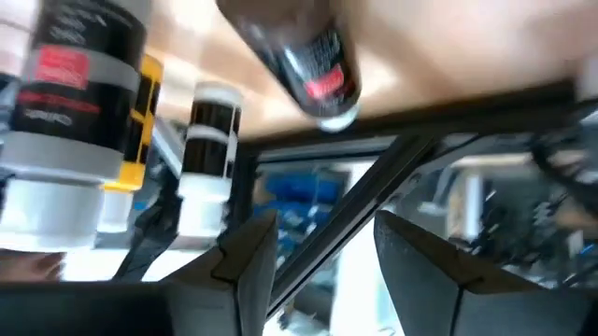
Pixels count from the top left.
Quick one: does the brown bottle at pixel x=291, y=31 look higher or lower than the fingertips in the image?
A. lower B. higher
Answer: B.
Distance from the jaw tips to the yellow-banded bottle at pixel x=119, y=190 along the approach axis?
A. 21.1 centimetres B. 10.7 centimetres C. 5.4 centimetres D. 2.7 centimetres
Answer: C.
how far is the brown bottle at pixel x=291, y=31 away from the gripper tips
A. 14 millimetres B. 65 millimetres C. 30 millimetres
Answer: B.
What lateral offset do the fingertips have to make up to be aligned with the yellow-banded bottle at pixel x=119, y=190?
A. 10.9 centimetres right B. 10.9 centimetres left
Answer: B.
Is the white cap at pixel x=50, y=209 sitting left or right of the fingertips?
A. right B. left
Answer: B.
